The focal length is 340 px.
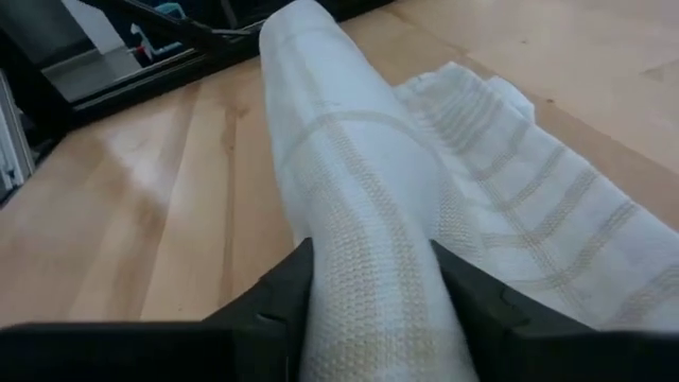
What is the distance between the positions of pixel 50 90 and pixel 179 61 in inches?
6.43

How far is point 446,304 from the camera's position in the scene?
77 millimetres

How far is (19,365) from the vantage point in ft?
0.116

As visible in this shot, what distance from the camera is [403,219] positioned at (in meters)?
0.092

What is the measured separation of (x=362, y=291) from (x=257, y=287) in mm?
23

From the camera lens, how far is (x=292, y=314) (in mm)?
62

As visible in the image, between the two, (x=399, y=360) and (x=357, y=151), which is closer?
(x=399, y=360)

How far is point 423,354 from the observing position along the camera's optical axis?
6.9 cm

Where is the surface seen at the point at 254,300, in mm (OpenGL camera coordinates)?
(-17, -20, -65)

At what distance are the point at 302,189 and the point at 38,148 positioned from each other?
1.250 feet

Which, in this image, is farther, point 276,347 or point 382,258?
point 382,258

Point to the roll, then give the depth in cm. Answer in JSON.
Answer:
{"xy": [350, 212], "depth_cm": 9.3}

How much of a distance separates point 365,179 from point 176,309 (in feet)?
0.331

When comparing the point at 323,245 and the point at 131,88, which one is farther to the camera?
the point at 131,88

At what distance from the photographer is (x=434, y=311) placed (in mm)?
74

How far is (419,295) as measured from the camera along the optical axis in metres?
0.076

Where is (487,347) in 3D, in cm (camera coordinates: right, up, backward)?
(2.8, -2.9, -6.5)

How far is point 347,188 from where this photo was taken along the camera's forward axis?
0.099 metres
